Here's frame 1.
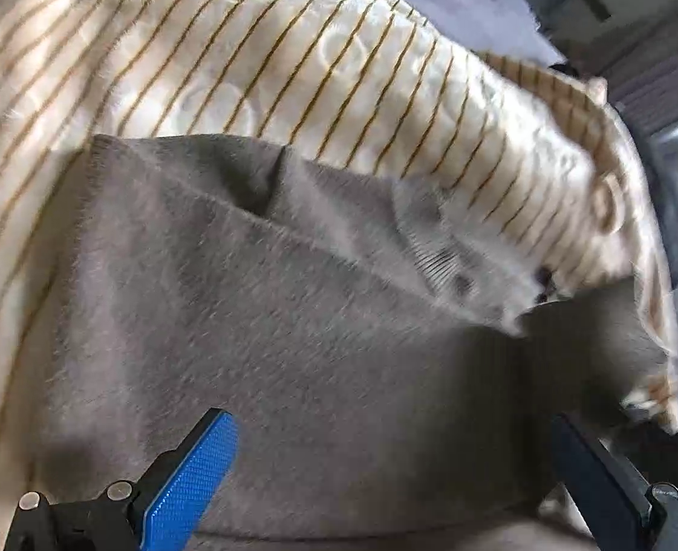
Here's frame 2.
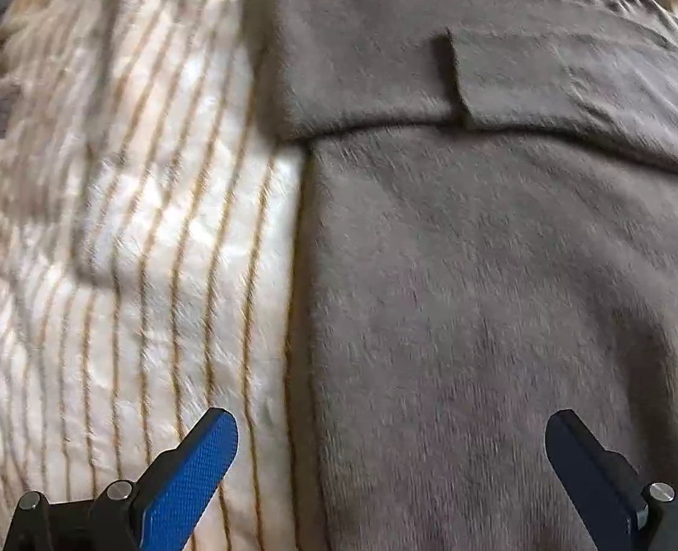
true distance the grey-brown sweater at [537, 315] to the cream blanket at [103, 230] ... 24 cm
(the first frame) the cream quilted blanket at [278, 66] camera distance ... 20 cm
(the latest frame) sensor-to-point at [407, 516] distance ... 14 cm
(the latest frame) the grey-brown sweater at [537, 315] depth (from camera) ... 16 cm
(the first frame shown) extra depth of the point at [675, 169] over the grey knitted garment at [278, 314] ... 75 cm
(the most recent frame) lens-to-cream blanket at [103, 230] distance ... 18 cm
